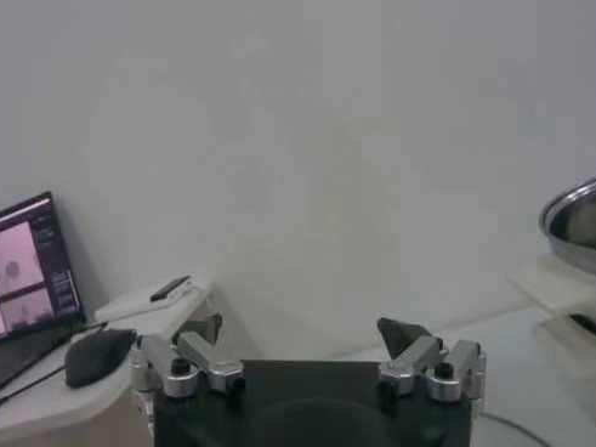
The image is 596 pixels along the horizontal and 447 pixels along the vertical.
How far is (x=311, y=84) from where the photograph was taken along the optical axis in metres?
0.621

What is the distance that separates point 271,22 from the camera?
0.610 meters

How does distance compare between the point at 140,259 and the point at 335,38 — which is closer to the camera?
the point at 335,38

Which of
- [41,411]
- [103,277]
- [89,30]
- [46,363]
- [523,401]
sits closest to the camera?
[41,411]

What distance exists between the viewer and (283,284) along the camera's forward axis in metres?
0.694

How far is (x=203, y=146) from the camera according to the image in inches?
26.19

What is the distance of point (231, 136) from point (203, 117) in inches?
2.23

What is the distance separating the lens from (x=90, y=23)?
65.0 centimetres

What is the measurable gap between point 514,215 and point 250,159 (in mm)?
421

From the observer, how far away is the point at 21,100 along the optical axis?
696 millimetres

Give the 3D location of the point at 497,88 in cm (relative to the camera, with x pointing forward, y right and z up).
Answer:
(58.5, 28.8, 19.6)

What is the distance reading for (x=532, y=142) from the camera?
1.944ft

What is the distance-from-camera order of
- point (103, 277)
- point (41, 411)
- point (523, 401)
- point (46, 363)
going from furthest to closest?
point (103, 277), point (46, 363), point (523, 401), point (41, 411)

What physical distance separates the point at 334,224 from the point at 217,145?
23.3cm

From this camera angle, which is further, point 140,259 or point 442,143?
point 140,259

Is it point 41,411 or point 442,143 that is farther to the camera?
point 442,143

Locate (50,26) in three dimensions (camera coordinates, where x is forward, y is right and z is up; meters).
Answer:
(0.661, -0.421, 0.335)

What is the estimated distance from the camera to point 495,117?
0.593 metres

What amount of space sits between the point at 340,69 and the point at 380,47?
0.065 m

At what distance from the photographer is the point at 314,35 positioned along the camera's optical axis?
60.6cm

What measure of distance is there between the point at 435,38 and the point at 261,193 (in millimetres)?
350

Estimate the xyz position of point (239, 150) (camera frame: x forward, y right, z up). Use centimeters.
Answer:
(65.7, -9.7, 12.1)

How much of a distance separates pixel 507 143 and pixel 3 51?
0.856 meters
